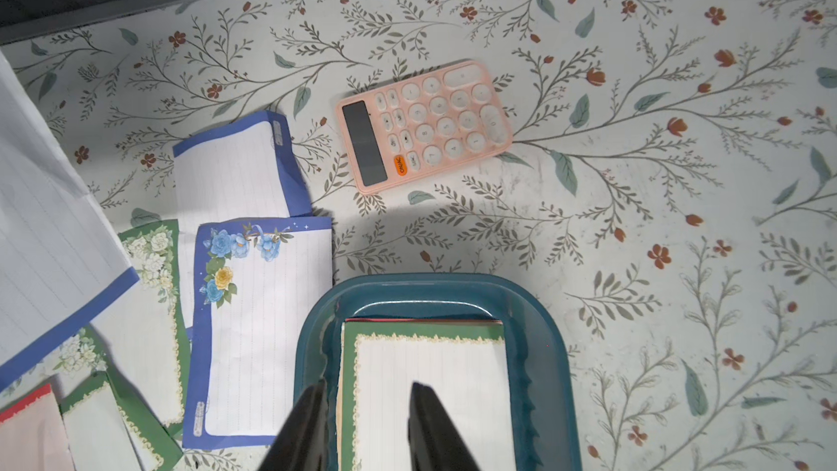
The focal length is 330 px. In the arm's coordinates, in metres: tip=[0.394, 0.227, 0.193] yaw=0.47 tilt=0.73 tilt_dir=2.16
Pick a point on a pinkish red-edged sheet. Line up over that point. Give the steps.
Pinkish red-edged sheet: pixel (7, 457)
Where the gripper would land: (397, 343)
Error right in the picture ≈ -0.328 m
Error up in the picture ≈ -0.090 m
Picture right, in the arm's axes = (cos(yaw), sin(yaw)) = (cos(0.47), sin(0.47)) = (0.892, 0.453)
Picture up, in the arm's axes = (-sin(yaw), cos(yaw)) = (-0.453, 0.892)
Move = error right × picture right + error up × picture up = -0.328 × (0.892, 0.453) + (-0.090) × (-0.453, 0.892) = (-0.252, -0.229) m
New position = tip + move = (0.394, 0.227) + (-0.252, -0.229) = (0.142, -0.002) m
Distance to move = √((-0.252)² + (-0.229)²) = 0.341 m
Lined up already (within 0.02 m)? 0.341 ≥ 0.02, so no
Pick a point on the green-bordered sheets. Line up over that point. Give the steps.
Green-bordered sheets: pixel (152, 335)
Where the gripper would land: (397, 343)
Error right in the picture ≈ -0.213 m
Error up in the picture ≈ 0.003 m
Picture right, in the arm's axes = (cos(yaw), sin(yaw)) = (cos(0.47), sin(0.47)) = (0.892, 0.453)
Picture up, in the arm's axes = (-sin(yaw), cos(yaw)) = (-0.453, 0.892)
Move = error right × picture right + error up × picture up = -0.213 × (0.892, 0.453) + 0.003 × (-0.453, 0.892) = (-0.191, -0.094) m
New position = tip + move = (0.394, 0.227) + (-0.191, -0.094) = (0.203, 0.133) m
Distance to move = √((-0.191)² + (-0.094)²) = 0.213 m
Lined up already (within 0.02 m)? 0.213 ≥ 0.02, so no
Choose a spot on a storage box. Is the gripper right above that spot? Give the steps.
Storage box: pixel (544, 335)
Where the gripper would land: (397, 343)
Error right in the picture ≈ 0.094 m
Error up in the picture ≈ 0.011 m
Picture right, in the arm's axes = (cos(yaw), sin(yaw)) = (cos(0.47), sin(0.47)) = (0.892, 0.453)
Picture up, in the arm's axes = (-sin(yaw), cos(yaw)) = (-0.453, 0.892)
Move = error right × picture right + error up × picture up = 0.094 × (0.892, 0.453) + 0.011 × (-0.453, 0.892) = (0.079, 0.052) m
New position = tip + move = (0.394, 0.227) + (0.079, 0.052) = (0.473, 0.279) m
Distance to move = √(0.079² + 0.052²) = 0.095 m
Lined up (within 0.02 m)? 0.095 ≥ 0.02, so no
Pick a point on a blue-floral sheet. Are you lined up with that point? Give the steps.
Blue-floral sheet: pixel (259, 325)
Where the gripper would land: (397, 343)
Error right in the picture ≈ -0.114 m
Error up in the picture ≈ 0.013 m
Picture right, in the arm's axes = (cos(yaw), sin(yaw)) = (cos(0.47), sin(0.47)) = (0.892, 0.453)
Picture up, in the arm's axes = (-sin(yaw), cos(yaw)) = (-0.453, 0.892)
Move = error right × picture right + error up × picture up = -0.114 × (0.892, 0.453) + 0.013 × (-0.453, 0.892) = (-0.108, -0.040) m
New position = tip + move = (0.394, 0.227) + (-0.108, -0.040) = (0.286, 0.187) m
Distance to move = √((-0.108)² + (-0.040)²) = 0.115 m
Lined up (within 0.02 m)? 0.115 ≥ 0.02, so no
